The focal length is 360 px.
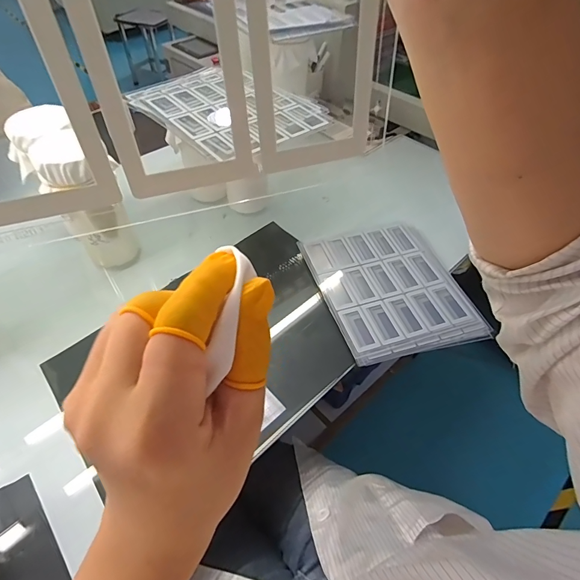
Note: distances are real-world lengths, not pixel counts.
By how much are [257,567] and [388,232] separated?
60.1 cm

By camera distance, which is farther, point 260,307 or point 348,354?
point 348,354

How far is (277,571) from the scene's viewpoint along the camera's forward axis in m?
0.484

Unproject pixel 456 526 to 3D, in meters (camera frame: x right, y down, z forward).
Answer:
(0.189, 0.268, 0.412)

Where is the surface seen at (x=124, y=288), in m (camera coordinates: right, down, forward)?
(-0.349, -0.003, 0.767)

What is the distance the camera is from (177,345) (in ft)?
0.403

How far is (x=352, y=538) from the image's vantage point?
0.441 meters

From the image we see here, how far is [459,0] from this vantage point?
10.5cm

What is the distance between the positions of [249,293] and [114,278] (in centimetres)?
69.5

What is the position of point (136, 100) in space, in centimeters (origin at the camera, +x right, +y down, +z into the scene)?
(-27.3, -33.8, 64.8)

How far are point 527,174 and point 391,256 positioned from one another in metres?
0.540

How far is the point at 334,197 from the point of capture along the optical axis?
0.850 m

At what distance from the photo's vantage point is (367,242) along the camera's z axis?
2.370ft

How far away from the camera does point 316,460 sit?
61.9 centimetres

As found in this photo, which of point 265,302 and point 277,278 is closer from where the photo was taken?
point 265,302

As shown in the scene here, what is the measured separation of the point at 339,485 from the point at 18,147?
0.724 metres

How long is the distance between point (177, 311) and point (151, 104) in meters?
0.644

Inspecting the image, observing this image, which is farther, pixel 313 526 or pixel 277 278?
pixel 277 278

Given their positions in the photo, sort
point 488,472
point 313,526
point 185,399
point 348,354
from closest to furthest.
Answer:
point 185,399, point 313,526, point 348,354, point 488,472

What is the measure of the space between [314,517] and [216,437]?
428 mm

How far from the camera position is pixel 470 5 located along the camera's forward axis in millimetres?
105

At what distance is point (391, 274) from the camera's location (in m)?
0.669

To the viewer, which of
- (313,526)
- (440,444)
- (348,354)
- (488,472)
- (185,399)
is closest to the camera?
(185,399)
